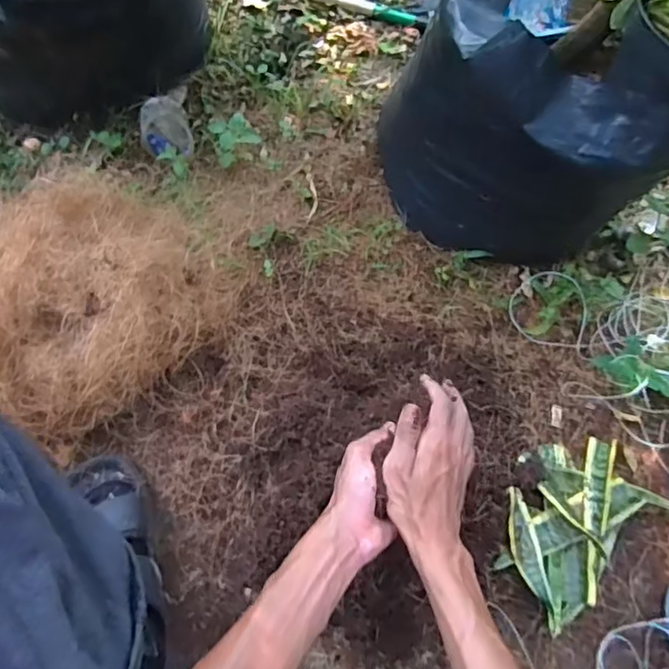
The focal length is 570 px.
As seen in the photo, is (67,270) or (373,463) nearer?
(373,463)

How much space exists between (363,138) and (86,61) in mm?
401

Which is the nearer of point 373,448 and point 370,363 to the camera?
point 373,448

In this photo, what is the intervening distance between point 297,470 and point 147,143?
0.475 meters

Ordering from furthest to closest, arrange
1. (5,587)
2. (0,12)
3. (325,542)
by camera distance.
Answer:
1. (0,12)
2. (325,542)
3. (5,587)

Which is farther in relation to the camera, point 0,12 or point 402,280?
point 402,280

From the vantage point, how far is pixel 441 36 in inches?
23.93

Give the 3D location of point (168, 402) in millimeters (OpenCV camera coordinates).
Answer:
(-196, 74, 660)

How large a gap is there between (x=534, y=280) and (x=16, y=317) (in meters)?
0.645

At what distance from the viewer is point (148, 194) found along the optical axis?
0.730 m

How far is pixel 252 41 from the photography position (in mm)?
865

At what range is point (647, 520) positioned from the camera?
27.84 inches

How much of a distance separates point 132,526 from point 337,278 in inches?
14.79

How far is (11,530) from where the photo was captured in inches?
12.45

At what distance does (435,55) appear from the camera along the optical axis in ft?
2.027

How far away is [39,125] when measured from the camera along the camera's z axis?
76.9 cm

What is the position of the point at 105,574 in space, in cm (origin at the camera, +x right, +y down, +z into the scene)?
(-18.3, 18.5, 46.3)

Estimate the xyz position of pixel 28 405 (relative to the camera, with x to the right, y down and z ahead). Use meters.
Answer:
(-0.310, 0.068, 0.561)

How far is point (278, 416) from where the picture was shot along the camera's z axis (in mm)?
632

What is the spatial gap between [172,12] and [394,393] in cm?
59.1

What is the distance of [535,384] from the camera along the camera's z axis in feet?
2.411

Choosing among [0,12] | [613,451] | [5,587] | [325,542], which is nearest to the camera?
[5,587]

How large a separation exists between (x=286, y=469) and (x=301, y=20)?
0.738 m
